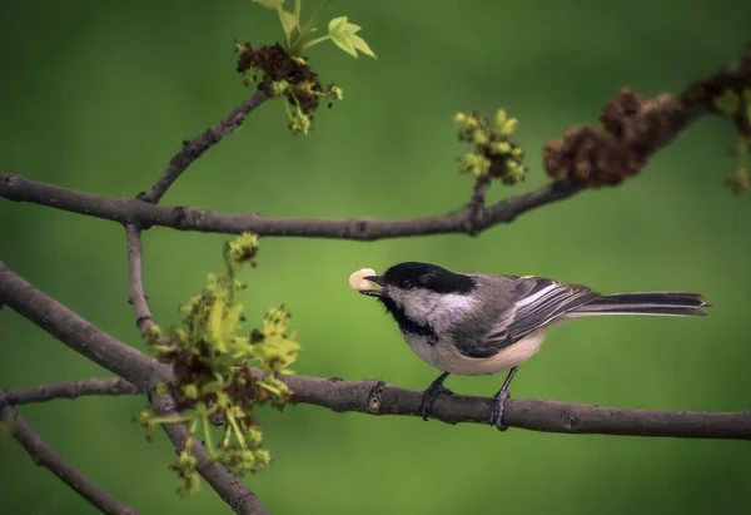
Q1. Quick check: width of the thin twig @ (203, 145)?
A1. 0.006 m

Q2. Which is larger when measured along its greatest length, the thin twig @ (203, 145) or the bird?
A2. The bird

